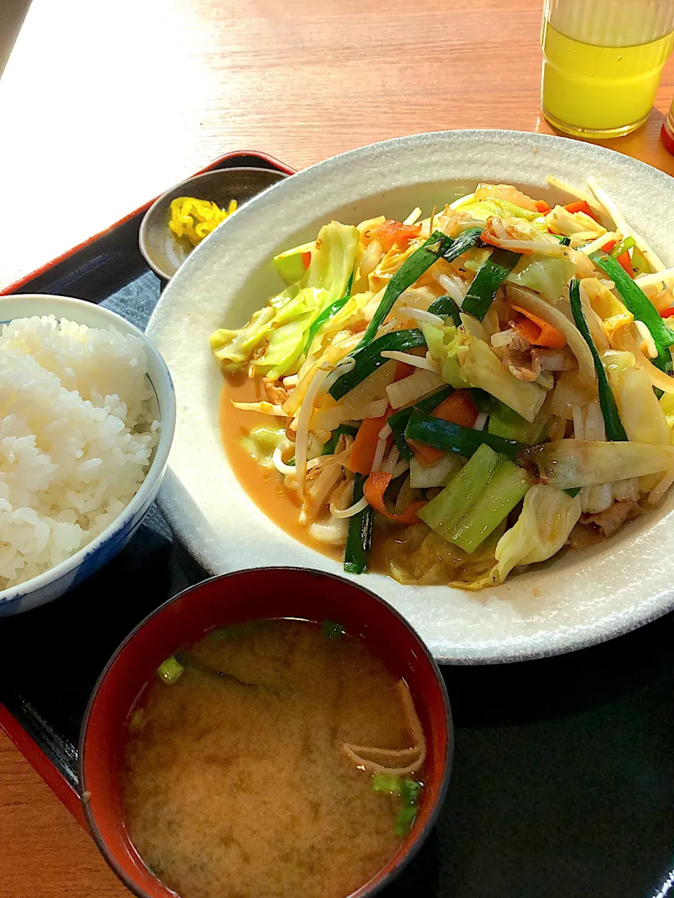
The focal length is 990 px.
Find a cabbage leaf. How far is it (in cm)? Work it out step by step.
Position in the image: (293, 307)
Edges: (236, 370), (358, 233)
Size in pixels = √((358 − 236)² + (370 − 233)²) = 183 px
Actual size ≈ 8.4 cm
Depth = focal length × actual size ÷ size in pixels = 990 × 8.4 ÷ 183 = 45.4 cm
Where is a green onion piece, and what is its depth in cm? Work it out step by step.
Position in the image: (601, 376)
Edges: (574, 278), (618, 439)
Size in pixels = √((618 − 574)² + (439 − 278)²) = 167 px
Actual size ≈ 6.3 cm
Depth = focal length × actual size ÷ size in pixels = 990 × 6.3 ÷ 167 = 37.3 cm
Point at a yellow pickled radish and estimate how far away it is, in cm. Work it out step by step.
Position in the image: (196, 217)
Edges: (169, 223), (237, 207)
Size in pixels = √((237 − 169)² + (223 − 207)²) = 70 px
Actual size ≈ 3.4 cm
Depth = focal length × actual size ÷ size in pixels = 990 × 3.4 ÷ 70 = 48.1 cm
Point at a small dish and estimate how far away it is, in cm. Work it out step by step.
Position in the image: (196, 188)
Edges: (142, 252), (262, 168)
Size in pixels = √((262 − 142)² + (252 − 168)²) = 146 px
Actual size ≈ 7.2 cm
Depth = focal length × actual size ÷ size in pixels = 990 × 7.2 ÷ 146 = 48.8 cm
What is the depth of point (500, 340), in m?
0.37
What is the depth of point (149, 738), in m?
0.29
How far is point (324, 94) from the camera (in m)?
0.57
